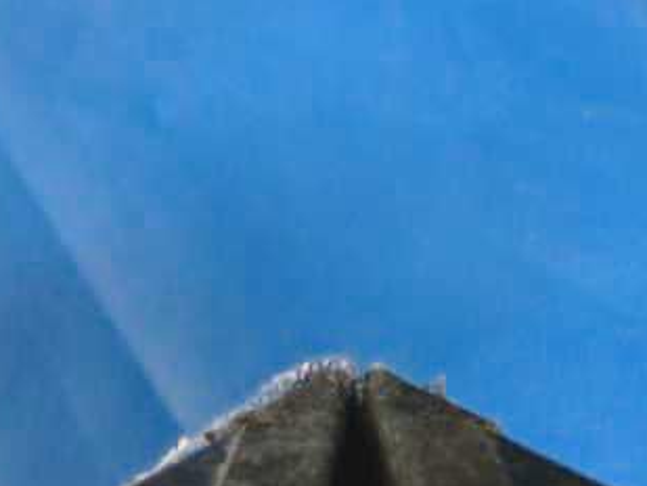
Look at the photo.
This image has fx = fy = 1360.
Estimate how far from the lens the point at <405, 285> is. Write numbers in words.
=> three hundred forty-one millimetres
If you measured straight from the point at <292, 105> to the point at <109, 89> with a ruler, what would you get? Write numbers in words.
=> forty-eight millimetres
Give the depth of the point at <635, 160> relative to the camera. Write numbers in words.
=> three hundred fifty-five millimetres
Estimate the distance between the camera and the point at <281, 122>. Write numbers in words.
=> three hundred fifty-seven millimetres
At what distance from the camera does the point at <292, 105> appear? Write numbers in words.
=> three hundred fifty-eight millimetres
